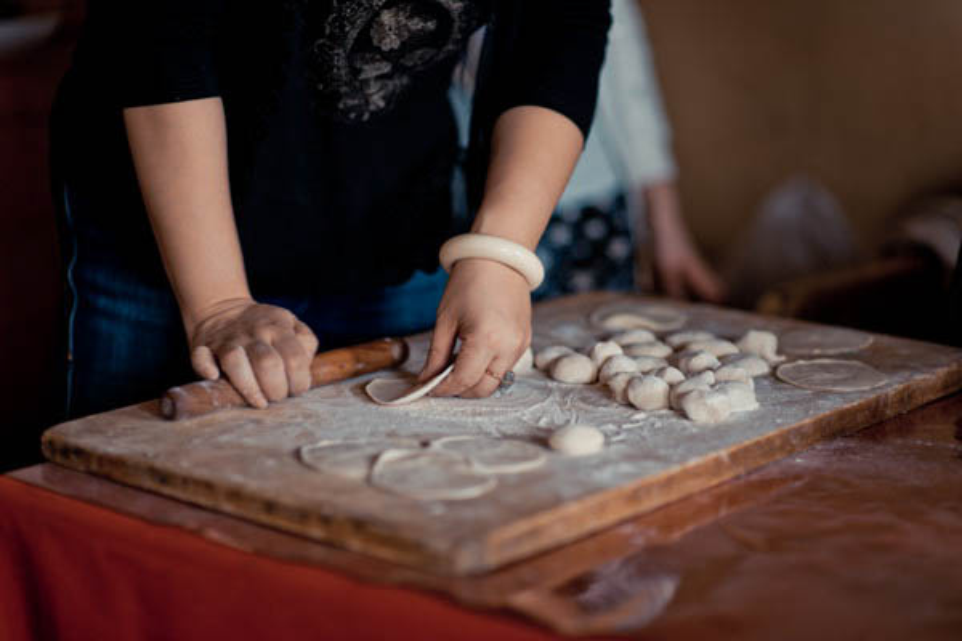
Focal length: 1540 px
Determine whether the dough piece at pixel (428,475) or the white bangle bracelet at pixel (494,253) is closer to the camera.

the dough piece

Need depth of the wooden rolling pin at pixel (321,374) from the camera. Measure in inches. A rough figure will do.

49 inches

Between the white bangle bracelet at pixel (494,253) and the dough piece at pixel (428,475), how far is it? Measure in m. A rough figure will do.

0.25 metres

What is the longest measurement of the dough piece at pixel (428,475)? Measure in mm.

84 millimetres

